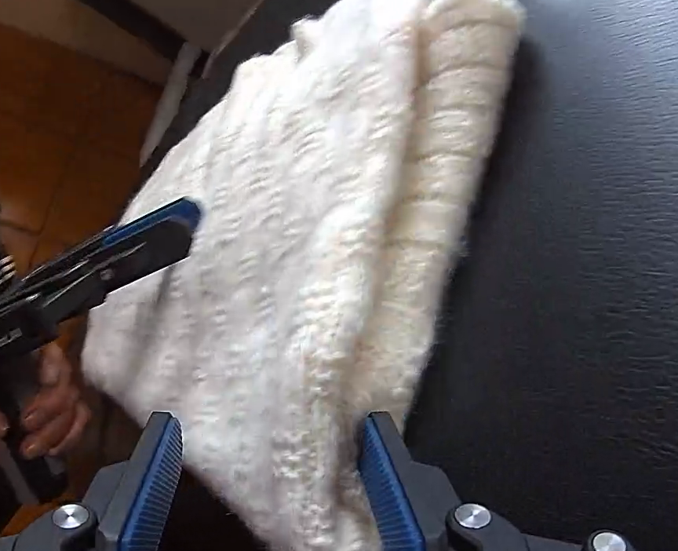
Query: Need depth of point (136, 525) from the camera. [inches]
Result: 2.8 in.
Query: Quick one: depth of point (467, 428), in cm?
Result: 13.2 cm.
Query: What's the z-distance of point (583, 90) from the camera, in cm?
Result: 13.1 cm.
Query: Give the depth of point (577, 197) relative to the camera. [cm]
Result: 12.5 cm.
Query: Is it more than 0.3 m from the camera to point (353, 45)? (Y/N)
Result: N.
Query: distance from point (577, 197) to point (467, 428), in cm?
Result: 7.3 cm.
